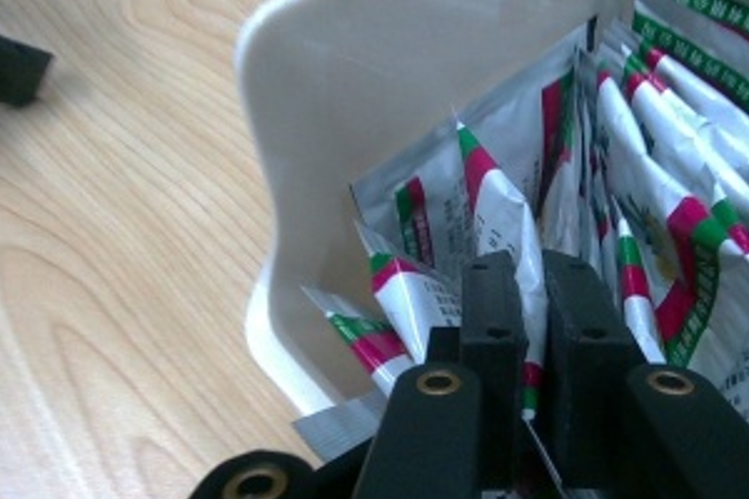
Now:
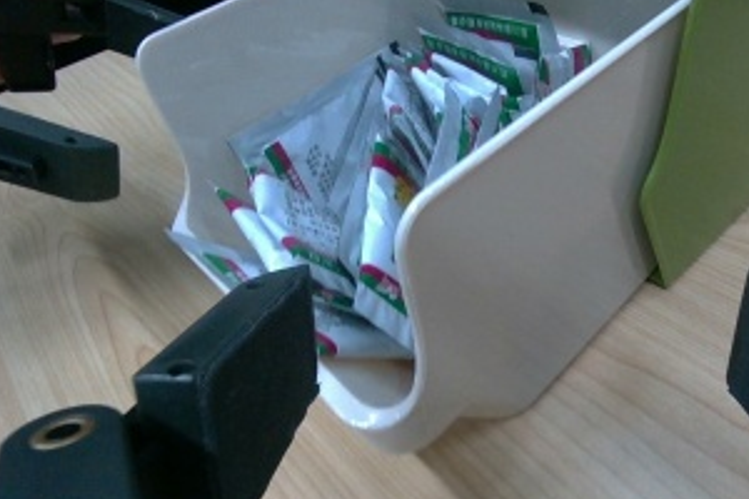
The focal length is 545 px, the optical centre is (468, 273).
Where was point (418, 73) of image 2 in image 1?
[652, 95]
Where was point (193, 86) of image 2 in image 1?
[323, 98]
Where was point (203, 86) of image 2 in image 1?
[339, 97]
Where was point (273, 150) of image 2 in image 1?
[407, 191]
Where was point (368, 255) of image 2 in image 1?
out of view
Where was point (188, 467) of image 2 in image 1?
on the gripper
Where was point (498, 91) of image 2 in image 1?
out of view
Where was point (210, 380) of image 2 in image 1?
on the gripper
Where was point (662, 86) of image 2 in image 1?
out of view
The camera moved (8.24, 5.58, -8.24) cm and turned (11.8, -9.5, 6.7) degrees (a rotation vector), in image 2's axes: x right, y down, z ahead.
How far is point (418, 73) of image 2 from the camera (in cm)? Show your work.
In image 1: (652, 95)
Lens distortion: small
Without the rotation = (652, 95) rotated by (-11.8, 9.5, -6.7) degrees = (731, 180)
Shift in x = 731 - 418 = 313 px
Pixels from centre = 731 - 468 = 263 px
Depth = (focal length * move right - pixels from centre * move ahead) / shift = (545 * 8.24 - 263 * (-8.24)) / 313 = (4490.8 - (-2167.12)) / 313 = 6657.92 / 313 = 21.3 cm
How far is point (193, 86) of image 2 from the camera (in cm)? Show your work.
In image 1: (323, 98)
Lens distortion: small
Without the rotation = (323, 98) rotated by (-11.8, 9.5, -6.7) degrees = (409, 231)
Shift in x = 409 - 193 = 216 px
Pixels from centre = 409 - 468 = -59 px
Depth = (focal length * move right - pixels from centre * move ahead) / shift = (545 * 8.24 - (-59) * (-8.24)) / 216 = (4490.8 - 486.16) / 216 = 4004.64 / 216 = 18.5 cm
